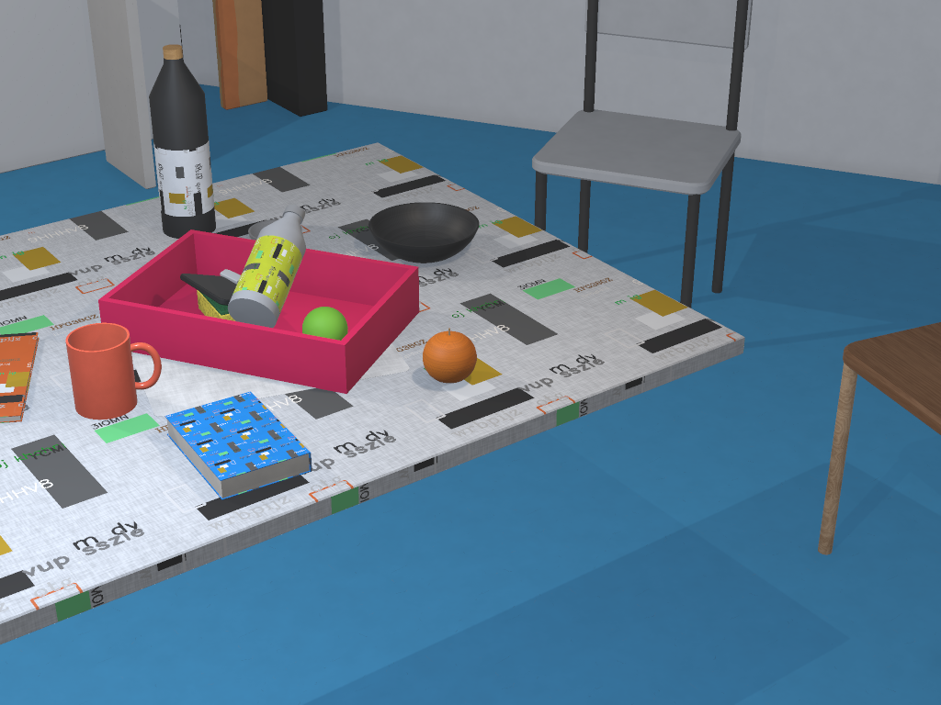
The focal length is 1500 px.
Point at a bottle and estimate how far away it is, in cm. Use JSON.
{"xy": [269, 271], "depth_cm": 206.2}
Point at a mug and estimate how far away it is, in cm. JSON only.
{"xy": [106, 370], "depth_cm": 193.6}
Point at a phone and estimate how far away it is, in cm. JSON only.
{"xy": [211, 286], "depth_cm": 214.6}
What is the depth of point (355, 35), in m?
5.227
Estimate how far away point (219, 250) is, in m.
2.308
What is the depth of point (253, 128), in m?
5.136
